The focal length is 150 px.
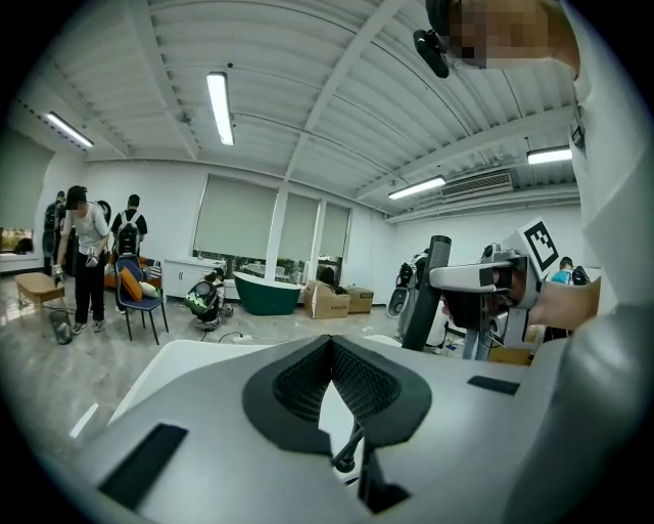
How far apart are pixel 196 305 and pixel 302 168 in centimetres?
290.4

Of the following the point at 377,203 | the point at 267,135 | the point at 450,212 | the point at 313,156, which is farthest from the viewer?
the point at 377,203

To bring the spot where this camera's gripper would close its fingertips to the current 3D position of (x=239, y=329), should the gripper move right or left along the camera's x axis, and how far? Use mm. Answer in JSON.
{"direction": "left", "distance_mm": 1244}

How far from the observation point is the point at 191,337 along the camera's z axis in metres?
1.337

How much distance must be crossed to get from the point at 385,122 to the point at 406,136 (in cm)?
36.6

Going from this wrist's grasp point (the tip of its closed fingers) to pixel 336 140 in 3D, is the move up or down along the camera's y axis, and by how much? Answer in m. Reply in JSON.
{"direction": "up", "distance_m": 1.835}

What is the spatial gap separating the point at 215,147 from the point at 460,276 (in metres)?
3.570

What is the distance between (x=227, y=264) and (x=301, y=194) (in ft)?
7.211

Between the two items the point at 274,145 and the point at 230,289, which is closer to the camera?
the point at 274,145

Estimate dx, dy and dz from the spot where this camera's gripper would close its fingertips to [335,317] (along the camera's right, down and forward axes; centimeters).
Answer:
(12.5, 102.5, 280.3)

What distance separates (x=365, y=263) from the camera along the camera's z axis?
3996 mm

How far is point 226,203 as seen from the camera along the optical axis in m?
2.677

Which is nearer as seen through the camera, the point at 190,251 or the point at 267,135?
the point at 267,135

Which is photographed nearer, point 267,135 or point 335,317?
point 267,135

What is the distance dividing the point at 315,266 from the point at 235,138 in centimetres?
289.2

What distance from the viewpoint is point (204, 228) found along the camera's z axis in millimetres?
2529

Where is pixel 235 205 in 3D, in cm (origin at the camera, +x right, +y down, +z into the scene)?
(-189.9, -117.0, 276.6)

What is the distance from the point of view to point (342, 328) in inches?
99.87

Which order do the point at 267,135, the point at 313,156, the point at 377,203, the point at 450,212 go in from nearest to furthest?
the point at 267,135 < the point at 313,156 < the point at 450,212 < the point at 377,203

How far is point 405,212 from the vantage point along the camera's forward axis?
390.6cm

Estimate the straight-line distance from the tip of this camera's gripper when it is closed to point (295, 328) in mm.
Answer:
2424

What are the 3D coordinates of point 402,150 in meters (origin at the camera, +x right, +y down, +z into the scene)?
(1.093, -1.668, 1.888)

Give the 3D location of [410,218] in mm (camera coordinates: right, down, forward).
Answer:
(2036, -1103, 3532)

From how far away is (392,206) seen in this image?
389.2cm

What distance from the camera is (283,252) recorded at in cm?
328.6

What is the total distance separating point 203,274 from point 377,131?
3.308 m

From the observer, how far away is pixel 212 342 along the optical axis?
1403mm
